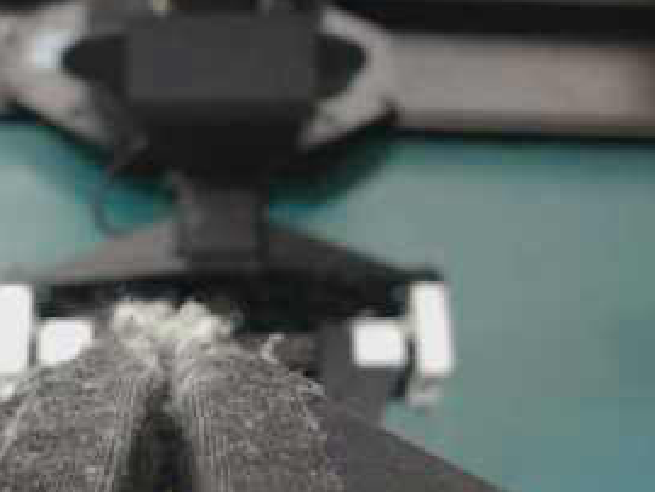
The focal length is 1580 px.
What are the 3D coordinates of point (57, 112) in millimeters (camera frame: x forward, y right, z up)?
(871, -150, 74)

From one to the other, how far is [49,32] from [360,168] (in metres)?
0.229

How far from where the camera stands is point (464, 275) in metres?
0.793

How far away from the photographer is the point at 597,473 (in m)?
0.657

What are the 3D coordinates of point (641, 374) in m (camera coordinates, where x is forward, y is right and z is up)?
(0.725, 0.141, -0.058)

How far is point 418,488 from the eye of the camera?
0.360 feet

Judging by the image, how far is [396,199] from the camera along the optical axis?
33.87 inches

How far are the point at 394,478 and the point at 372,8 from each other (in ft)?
3.210

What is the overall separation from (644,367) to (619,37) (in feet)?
1.292

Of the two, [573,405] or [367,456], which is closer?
[367,456]

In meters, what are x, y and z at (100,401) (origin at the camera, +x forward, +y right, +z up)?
(0.129, -0.019, -0.013)

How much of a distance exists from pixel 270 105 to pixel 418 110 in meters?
0.501

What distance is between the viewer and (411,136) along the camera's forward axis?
0.933 m

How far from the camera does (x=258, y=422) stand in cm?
12.4

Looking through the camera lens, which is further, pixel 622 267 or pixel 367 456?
pixel 622 267

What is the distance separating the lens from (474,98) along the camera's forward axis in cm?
96.9

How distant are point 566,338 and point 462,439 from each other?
0.336 feet

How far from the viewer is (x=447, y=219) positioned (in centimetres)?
84.4

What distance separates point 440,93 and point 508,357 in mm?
284

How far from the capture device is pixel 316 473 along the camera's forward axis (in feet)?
0.365
